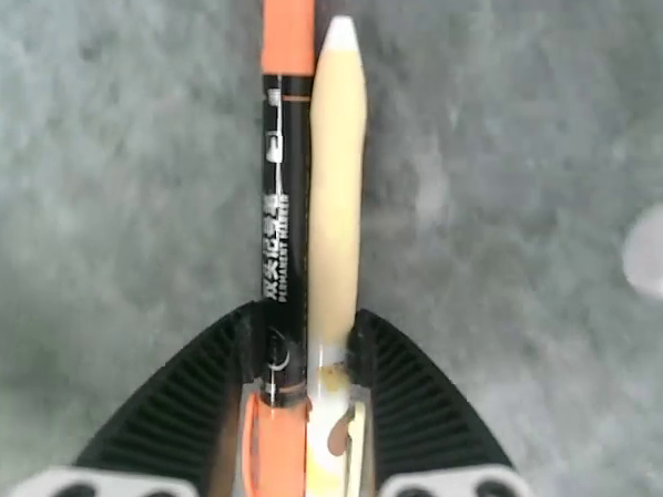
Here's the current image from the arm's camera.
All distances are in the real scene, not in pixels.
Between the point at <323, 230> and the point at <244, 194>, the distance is 0.02 metres.
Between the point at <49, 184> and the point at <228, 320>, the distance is 0.05 metres.
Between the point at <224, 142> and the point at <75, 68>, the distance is 0.03 metres.
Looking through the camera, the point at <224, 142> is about 0.11 metres away.
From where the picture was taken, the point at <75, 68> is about 0.11 metres away.
